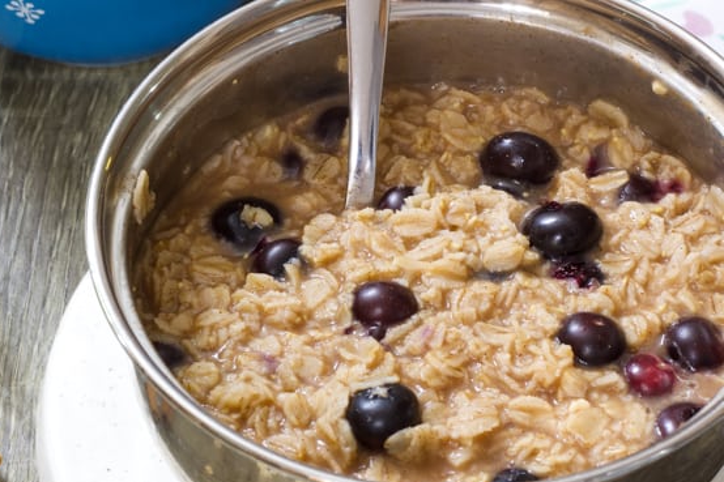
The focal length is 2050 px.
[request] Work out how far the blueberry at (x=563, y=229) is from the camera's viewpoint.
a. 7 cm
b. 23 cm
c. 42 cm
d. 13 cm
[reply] c
